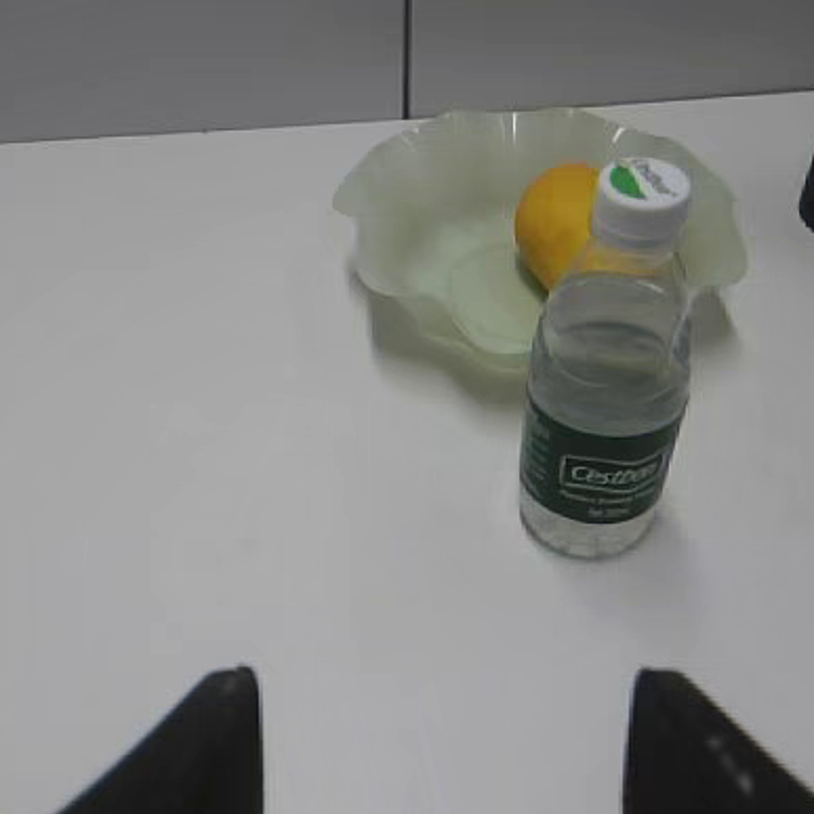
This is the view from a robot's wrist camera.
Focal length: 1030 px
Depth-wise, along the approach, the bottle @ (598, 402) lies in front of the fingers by 26 centimeters.
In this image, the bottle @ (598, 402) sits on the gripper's right.
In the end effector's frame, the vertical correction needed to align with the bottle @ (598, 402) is 4 centimeters down.
